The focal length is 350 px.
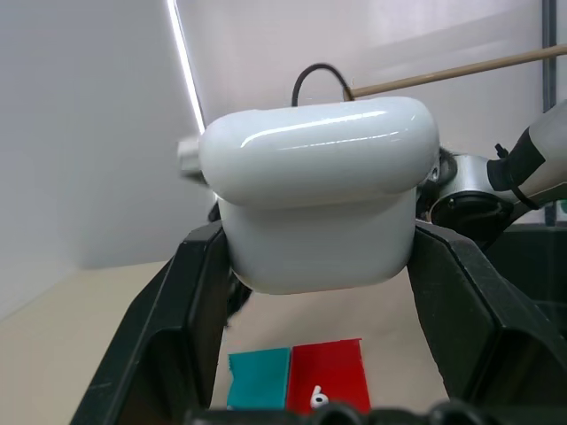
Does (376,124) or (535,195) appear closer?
(376,124)

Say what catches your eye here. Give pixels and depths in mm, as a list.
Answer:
- white case (314,189): 73 mm

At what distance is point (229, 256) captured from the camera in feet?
0.306

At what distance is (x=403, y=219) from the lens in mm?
84

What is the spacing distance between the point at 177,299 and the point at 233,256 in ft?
0.092

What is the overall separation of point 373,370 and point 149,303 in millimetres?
299

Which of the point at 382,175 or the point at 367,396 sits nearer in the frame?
the point at 382,175

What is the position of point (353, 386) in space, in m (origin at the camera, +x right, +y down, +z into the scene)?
(0.061, 0.151, 0.303)

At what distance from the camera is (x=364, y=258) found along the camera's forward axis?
0.288 feet

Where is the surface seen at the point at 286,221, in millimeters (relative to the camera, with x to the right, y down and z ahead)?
(1, 2, 84)

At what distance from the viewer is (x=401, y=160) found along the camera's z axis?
70mm

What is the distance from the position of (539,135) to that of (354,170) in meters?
0.292

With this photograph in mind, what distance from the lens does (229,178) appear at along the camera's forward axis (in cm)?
7.3

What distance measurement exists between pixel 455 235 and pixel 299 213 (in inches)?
1.52

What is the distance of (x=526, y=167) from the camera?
291mm

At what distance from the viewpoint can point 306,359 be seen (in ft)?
1.101

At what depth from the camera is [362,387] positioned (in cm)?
30.0
